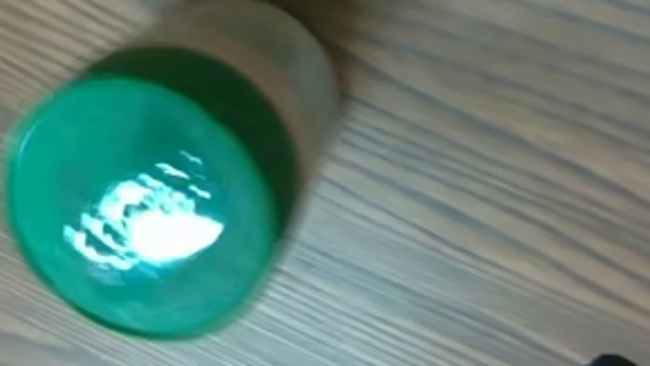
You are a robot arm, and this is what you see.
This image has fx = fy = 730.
object width the green lid (mm) = 66
